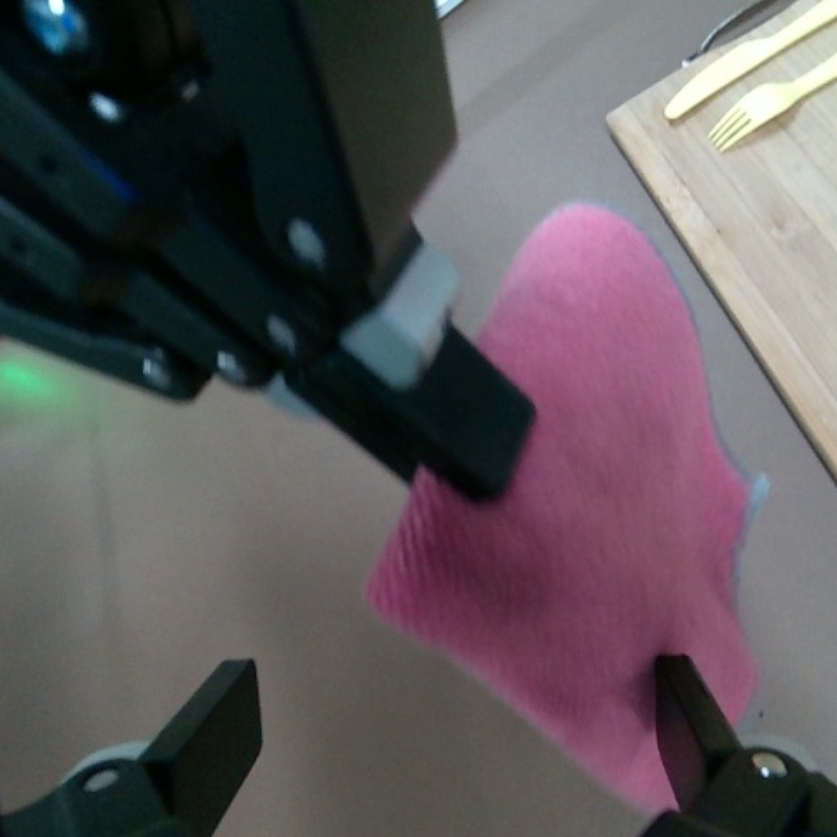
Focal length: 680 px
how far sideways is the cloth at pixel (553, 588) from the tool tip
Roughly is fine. 2 cm right
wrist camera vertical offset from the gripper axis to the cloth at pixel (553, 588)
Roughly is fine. 3 cm up
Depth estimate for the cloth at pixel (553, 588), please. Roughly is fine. around 14 cm
